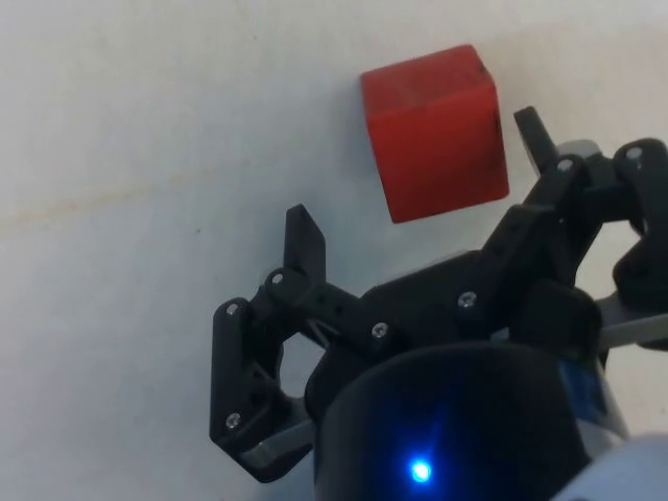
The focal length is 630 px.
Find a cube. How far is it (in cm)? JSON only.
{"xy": [435, 130], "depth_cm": 23.9}
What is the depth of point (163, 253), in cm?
33.0
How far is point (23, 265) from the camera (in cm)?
33.5
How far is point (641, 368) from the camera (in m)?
0.379
